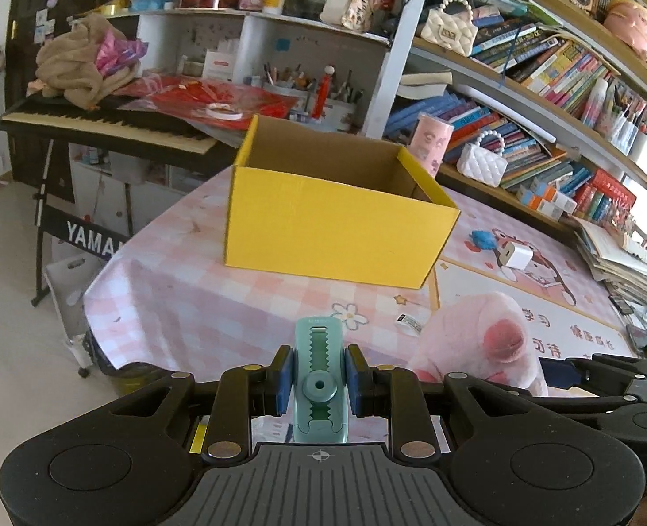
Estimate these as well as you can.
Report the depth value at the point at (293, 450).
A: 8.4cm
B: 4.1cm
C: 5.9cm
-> C
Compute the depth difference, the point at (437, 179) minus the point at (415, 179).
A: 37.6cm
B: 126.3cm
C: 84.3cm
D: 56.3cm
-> A
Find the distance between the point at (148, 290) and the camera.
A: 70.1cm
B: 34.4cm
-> B
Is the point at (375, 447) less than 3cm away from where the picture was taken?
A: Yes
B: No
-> B
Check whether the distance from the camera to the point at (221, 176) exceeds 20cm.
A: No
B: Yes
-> B
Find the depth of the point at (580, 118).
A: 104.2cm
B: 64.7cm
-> B
